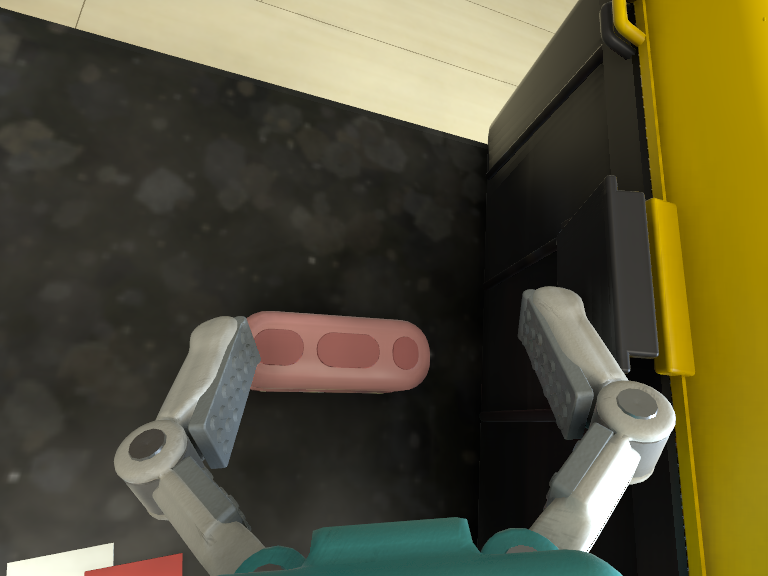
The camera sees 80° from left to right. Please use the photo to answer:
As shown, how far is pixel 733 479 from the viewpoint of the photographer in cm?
9.3

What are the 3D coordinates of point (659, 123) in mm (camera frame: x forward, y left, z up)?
(126, -76, 45)

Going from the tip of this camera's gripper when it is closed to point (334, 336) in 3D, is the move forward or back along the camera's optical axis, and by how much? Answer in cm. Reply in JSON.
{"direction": "forward", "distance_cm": 4.4}

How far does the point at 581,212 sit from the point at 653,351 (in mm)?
44

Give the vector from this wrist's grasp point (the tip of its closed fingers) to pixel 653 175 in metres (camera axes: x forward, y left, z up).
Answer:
(0.001, -0.071, 0.039)

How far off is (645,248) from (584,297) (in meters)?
0.019

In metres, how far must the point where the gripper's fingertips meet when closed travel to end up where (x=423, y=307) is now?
0.095

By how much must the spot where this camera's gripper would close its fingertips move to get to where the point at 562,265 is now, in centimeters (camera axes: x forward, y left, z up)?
(1.7, -5.3, 1.6)

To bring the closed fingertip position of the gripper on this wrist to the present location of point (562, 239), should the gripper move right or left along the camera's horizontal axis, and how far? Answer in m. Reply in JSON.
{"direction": "right", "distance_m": 0.054}

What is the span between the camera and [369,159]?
0.736 feet

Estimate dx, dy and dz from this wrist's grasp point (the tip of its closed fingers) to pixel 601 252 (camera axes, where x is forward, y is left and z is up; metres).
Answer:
(-0.010, -0.052, 0.018)

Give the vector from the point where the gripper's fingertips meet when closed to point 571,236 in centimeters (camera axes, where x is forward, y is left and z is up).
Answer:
(1.1, -5.3, 2.4)

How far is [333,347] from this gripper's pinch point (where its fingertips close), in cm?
4.8

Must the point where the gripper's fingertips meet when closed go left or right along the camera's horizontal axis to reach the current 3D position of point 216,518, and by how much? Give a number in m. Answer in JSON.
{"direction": "left", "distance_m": 0.028}

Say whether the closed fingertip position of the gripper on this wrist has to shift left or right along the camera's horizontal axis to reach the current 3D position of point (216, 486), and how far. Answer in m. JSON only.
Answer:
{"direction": "left", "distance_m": 0.029}

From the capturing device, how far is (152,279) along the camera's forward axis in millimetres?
178

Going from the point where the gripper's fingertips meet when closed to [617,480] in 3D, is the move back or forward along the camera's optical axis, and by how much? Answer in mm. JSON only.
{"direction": "back", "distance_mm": 44}

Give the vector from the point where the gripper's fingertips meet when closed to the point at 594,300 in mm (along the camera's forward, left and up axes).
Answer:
(-8, -51, 6)

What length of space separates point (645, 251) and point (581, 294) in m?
0.020

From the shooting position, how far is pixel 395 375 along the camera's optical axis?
6.61 inches
